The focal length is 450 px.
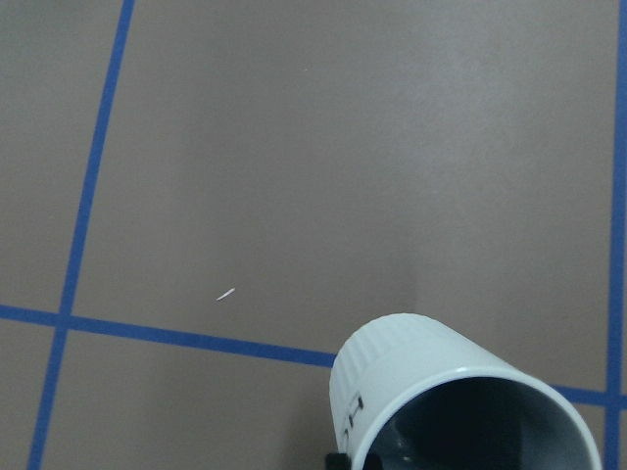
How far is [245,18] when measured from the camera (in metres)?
0.37

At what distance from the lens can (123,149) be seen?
1.169 ft

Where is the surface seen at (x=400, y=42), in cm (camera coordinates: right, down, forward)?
(6.7, -15.0, 35.5)

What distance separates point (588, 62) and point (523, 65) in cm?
4.8

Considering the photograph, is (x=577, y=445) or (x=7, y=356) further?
(x=7, y=356)

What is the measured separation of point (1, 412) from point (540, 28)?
1.630ft

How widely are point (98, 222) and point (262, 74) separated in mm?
171

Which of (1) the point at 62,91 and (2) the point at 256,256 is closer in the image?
(2) the point at 256,256

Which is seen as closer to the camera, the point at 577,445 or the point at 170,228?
the point at 577,445

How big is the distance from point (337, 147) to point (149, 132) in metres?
0.15

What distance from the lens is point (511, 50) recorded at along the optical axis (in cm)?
34.8

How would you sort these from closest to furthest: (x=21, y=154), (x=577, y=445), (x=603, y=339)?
(x=577, y=445) < (x=603, y=339) < (x=21, y=154)

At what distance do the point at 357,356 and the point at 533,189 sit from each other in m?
0.21

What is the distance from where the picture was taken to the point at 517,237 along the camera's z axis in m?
0.32

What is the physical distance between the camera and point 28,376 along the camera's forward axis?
331mm

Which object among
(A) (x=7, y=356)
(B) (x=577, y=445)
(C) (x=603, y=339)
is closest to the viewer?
(B) (x=577, y=445)

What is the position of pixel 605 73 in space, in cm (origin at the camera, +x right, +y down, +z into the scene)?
(22.0, -12.1, 34.0)

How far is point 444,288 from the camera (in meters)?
0.32

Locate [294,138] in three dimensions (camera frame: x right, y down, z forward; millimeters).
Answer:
(-16, -73, 348)

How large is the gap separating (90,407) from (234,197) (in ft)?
0.60

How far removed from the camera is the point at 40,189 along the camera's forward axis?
355 mm

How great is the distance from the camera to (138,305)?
334 mm

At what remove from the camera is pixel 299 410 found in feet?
1.03
